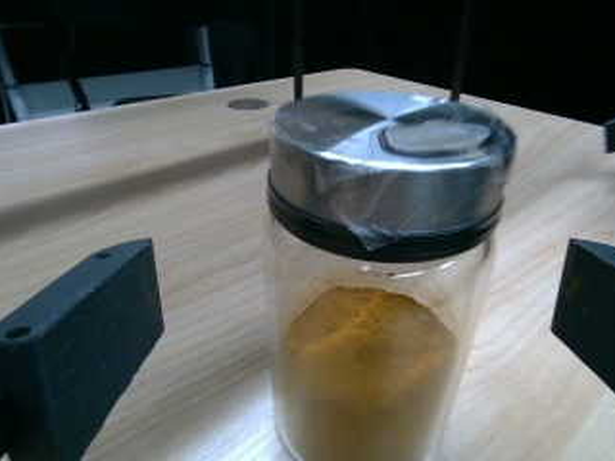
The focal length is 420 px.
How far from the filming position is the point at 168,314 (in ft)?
0.734

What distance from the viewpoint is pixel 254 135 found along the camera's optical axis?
18.06 inches

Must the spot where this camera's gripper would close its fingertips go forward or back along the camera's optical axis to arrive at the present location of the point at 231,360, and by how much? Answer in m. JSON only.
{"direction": "forward", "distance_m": 0.084}

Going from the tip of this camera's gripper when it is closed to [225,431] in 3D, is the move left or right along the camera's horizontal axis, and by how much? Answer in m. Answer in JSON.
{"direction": "left", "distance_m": 0.044}

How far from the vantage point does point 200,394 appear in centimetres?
18.1

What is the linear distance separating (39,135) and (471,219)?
0.487m

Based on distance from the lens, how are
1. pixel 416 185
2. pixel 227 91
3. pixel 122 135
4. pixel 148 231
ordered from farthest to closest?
pixel 227 91
pixel 122 135
pixel 148 231
pixel 416 185

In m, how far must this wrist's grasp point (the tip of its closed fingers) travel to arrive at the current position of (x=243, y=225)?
0.195

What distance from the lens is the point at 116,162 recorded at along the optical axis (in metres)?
0.392

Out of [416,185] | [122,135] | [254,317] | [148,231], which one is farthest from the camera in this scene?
[122,135]

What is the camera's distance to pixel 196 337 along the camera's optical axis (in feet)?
0.688

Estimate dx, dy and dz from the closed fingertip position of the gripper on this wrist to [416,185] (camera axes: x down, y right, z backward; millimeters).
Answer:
(-18, 13, 21)

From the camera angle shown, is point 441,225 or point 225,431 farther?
point 225,431

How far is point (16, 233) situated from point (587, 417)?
346 mm

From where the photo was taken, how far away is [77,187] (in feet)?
1.141

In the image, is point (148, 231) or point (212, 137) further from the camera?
point (212, 137)

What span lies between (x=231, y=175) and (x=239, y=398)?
22.8 centimetres

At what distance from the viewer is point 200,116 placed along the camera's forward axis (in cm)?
51.2

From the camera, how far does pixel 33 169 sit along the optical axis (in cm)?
37.6

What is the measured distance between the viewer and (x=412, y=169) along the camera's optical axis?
0.301 feet

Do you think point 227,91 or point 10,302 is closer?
point 10,302

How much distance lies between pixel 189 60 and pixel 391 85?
3.344 feet

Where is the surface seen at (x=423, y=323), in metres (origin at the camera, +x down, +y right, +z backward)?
(0.025, 0.031, -0.112)

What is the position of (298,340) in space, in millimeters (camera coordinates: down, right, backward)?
(33, -3, -127)

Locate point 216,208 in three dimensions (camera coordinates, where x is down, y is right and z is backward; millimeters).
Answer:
(-17, -70, -321)

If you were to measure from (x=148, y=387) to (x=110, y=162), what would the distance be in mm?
272

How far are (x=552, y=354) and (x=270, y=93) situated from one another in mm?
516
